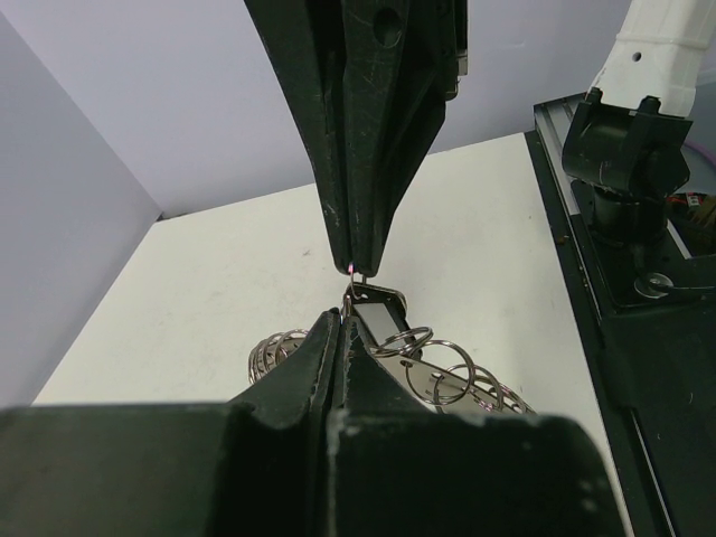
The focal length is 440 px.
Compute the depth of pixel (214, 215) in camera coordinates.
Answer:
About 80.4 centimeters
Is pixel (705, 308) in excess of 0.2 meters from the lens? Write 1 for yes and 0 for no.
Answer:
1
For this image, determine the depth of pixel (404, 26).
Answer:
About 12.0 centimeters
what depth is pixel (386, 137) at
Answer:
About 14.9 centimeters
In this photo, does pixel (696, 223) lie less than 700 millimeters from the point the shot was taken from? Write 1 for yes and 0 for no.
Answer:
1
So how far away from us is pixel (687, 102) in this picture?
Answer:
About 33.3 centimeters
